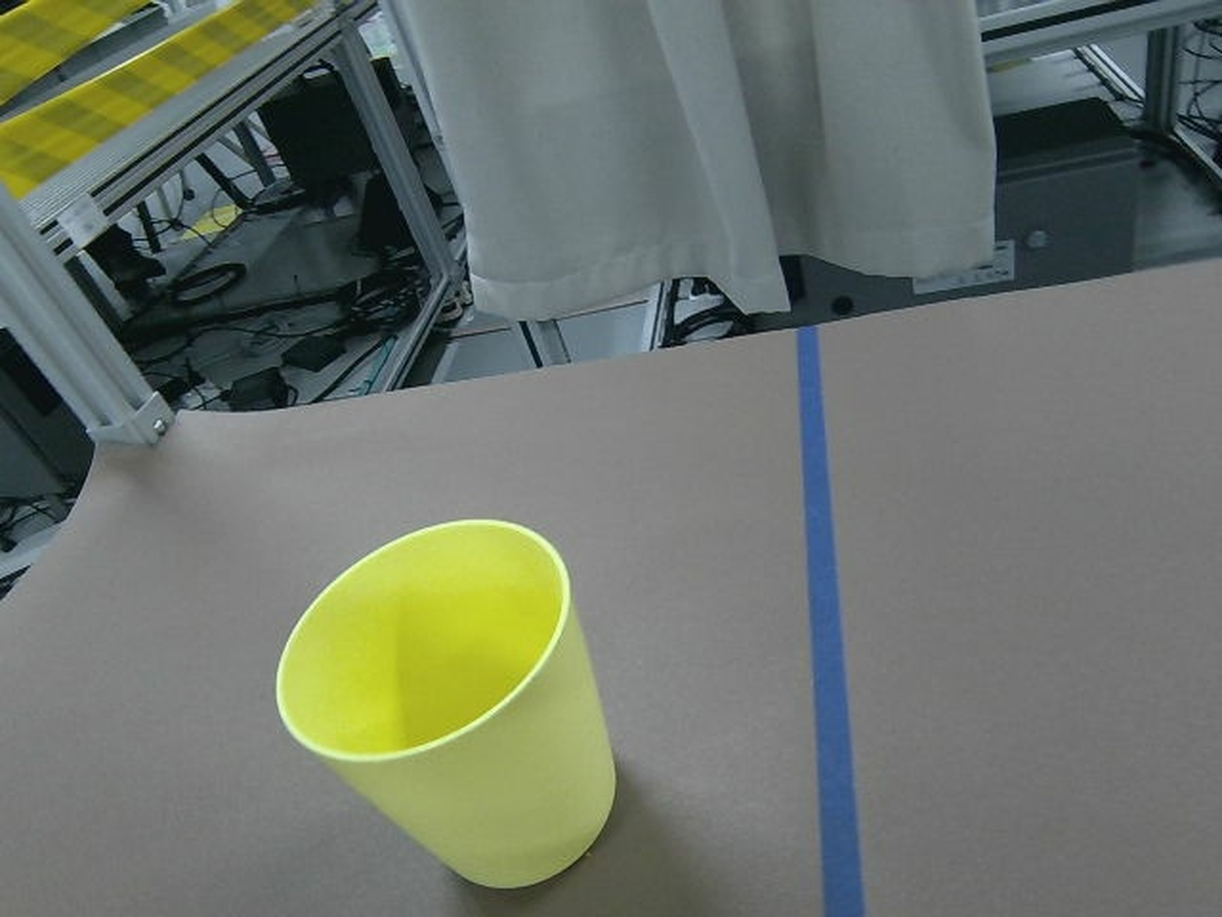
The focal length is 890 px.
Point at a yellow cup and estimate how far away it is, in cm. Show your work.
Location: (434, 677)
Opposite edges: (343, 573), (610, 801)
Size in pixels = √((610 - 343)² + (801 - 573)²) = 351 px
Physical size ≈ 10.2 cm
Distance = focal length × physical size / size in pixels = 890 × 10.2 / 351 = 25.9 cm
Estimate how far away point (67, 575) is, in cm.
45.7
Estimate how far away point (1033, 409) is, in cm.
35.9
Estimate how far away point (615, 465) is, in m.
0.409
